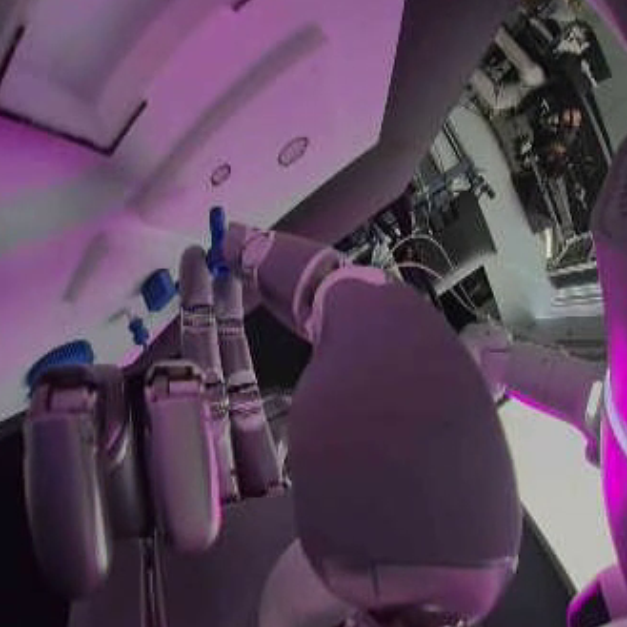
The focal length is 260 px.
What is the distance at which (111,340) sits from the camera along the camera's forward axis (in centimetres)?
20.3

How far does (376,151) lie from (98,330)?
1.015 ft

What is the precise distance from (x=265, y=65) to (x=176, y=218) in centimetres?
8.3

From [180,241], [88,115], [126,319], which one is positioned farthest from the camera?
[126,319]

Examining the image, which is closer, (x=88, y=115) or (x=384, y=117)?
(x=88, y=115)

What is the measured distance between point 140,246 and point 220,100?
3.33 inches

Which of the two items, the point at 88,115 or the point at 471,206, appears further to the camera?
the point at 471,206

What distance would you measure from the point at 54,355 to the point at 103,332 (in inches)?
2.04

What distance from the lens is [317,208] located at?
31.4 cm

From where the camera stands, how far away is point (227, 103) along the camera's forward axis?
0.303 feet

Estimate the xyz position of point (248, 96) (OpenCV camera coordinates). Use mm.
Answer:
(-26, -76, 95)

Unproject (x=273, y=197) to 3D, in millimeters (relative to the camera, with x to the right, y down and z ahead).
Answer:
(-31, -76, 198)

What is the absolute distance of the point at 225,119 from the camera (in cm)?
9.8

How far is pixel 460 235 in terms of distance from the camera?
135.8cm

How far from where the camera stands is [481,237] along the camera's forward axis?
53.15 inches

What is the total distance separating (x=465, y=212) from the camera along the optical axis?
134.1 cm

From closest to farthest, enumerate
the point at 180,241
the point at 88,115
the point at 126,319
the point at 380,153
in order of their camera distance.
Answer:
the point at 88,115 → the point at 180,241 → the point at 126,319 → the point at 380,153

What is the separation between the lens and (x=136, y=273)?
14.3 cm

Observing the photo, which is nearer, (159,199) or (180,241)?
(159,199)

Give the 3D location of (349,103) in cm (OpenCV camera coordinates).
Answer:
(2.7, -11.4, 15.4)

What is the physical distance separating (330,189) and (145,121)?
0.764 ft

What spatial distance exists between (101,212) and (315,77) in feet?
0.384

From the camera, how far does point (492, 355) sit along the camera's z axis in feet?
1.409
